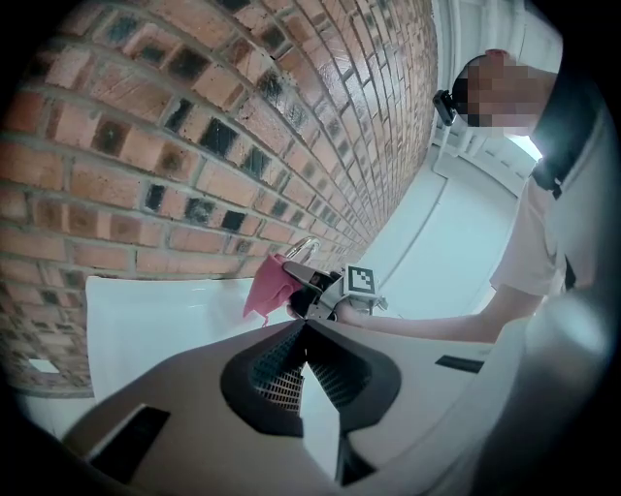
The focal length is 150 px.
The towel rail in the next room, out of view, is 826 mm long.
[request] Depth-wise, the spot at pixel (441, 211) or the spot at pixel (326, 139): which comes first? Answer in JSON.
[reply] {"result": "spot at pixel (326, 139)"}
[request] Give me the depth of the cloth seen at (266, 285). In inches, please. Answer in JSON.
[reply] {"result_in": 12}
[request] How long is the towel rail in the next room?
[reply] The towel rail in the next room is 826 mm long.
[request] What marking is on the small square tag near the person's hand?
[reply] It has a black and white square pattern, like a fiducial marker.
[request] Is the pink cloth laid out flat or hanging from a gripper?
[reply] Hanging from a gripper
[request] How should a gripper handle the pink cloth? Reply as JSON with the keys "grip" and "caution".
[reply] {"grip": "pinch a fold of the fabric between the jaws", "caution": "keep loose edges from snagging on nearby things"}
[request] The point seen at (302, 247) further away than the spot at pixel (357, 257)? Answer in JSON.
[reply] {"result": false}
